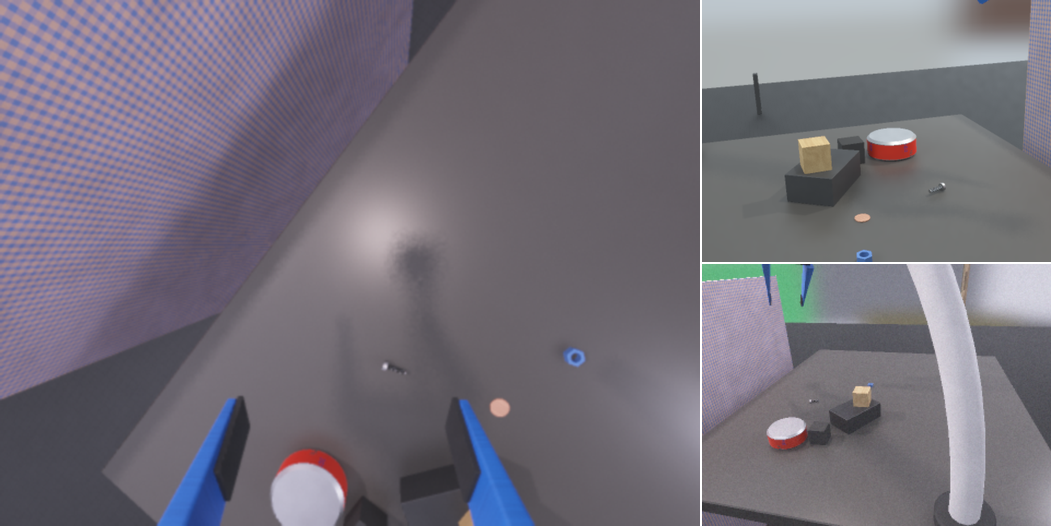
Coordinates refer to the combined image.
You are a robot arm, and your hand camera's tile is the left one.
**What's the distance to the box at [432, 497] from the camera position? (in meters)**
0.355 meters

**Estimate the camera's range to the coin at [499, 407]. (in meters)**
0.380 meters

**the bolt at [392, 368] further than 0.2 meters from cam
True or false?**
true

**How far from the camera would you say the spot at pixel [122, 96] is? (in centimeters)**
31.0 centimeters

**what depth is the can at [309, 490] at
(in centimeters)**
37.8 centimeters

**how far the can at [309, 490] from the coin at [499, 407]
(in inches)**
9.0 inches

